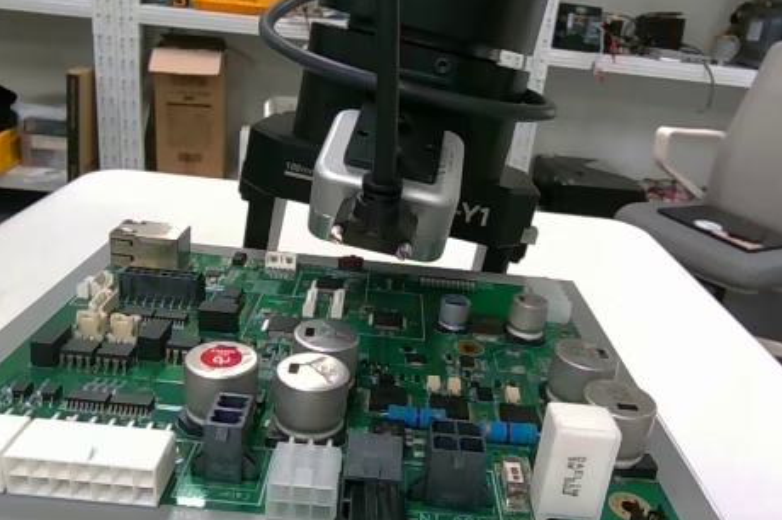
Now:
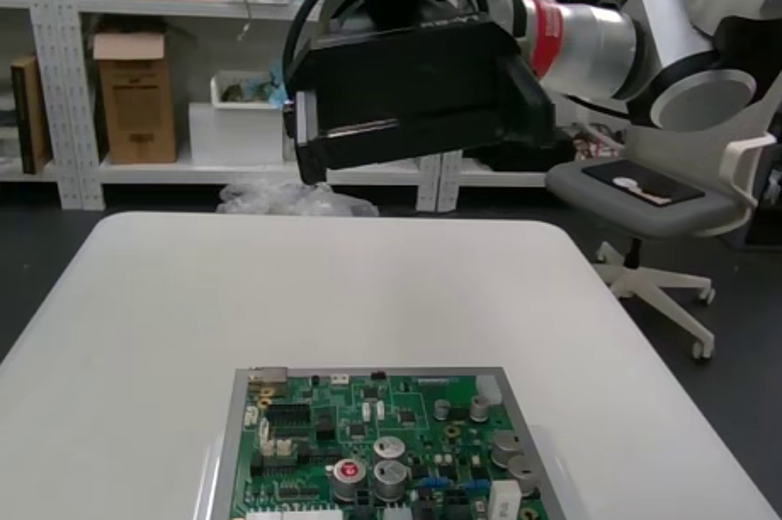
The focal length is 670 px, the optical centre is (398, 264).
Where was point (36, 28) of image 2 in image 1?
[96, 38]
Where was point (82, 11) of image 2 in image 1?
[143, 23]
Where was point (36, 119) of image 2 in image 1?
[86, 130]
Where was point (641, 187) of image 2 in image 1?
[727, 231]
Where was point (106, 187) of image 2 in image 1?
hidden
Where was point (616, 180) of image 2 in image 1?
[697, 223]
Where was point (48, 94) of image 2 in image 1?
[100, 105]
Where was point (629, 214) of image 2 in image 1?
[714, 260]
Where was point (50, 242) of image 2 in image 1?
hidden
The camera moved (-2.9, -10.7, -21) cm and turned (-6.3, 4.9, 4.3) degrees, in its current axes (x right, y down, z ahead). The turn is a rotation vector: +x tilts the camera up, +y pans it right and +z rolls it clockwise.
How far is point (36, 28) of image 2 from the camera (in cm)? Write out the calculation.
Same point in image 1: (96, 38)
Lens distortion: small
With the camera's turn undone = (96, 38) rotated by (6.3, -4.9, -4.3) degrees = (-12, -32)
Disparity in y = -32 − 28 = -60 px
Pixels from centre = -32 − 264 = -296 px
Depth = (focal length × move down − pixels from centre × move ahead) / disparity = (670 × (-10.7) − (-296) × (-21)) / (-60) = (-7169 − 6216) / (-60) = -13385 / (-60) = 223.1 cm
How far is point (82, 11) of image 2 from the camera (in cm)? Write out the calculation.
Same point in image 1: (143, 23)
Lens distortion: small
With the camera's turn undone = (143, 23) rotated by (6.3, -4.9, -4.3) degrees = (39, -51)
Disparity in y = -51 − 11 = -62 px
Pixels from centre = -51 − 264 = -315 px
Depth = (focal length × move down − pixels from centre × move ahead) / disparity = (670 × (-10.7) − (-315) × (-21)) / (-62) = (-7169 − 6615) / (-62) = -13784 / (-62) = 222.3 cm
